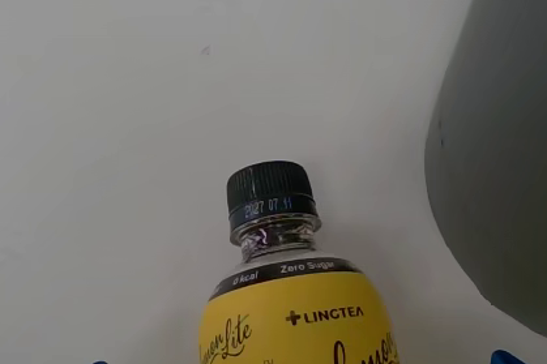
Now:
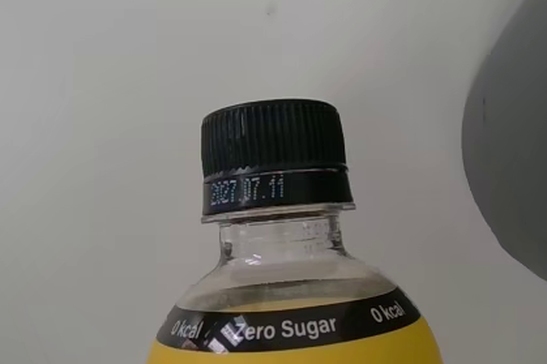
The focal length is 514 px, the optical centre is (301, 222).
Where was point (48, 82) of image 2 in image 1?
out of view
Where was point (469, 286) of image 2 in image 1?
[449, 346]
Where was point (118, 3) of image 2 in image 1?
[46, 56]
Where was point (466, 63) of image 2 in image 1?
[425, 96]
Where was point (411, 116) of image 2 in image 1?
[368, 155]
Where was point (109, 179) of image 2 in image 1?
[24, 240]
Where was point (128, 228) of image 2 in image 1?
[43, 296]
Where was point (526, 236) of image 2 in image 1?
[508, 279]
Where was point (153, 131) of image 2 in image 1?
[77, 185]
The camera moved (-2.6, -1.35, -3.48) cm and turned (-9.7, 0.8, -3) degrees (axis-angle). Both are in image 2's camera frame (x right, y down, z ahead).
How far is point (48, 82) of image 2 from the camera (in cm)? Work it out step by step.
Match in image 1: out of view, so can't triangulate
Depth by eye: about 24.6 cm
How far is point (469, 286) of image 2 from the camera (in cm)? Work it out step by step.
Match in image 1: (449, 346)
Lens distortion: small
Without the rotation = (449, 346) rotated by (9.7, -0.8, 3) degrees = (433, 264)
Disparity in x = 433 - 469 = -36 px
Pixels from centre = 433 - 301 = 132 px
Depth = (focal length * move right - pixels from centre * move ahead) / disparity = (514 * (-2.6) - 132 * (-3.48)) / (-36) = (-1336.4 - (-459.36)) / (-36) = -877.04 / (-36) = 24.4 cm
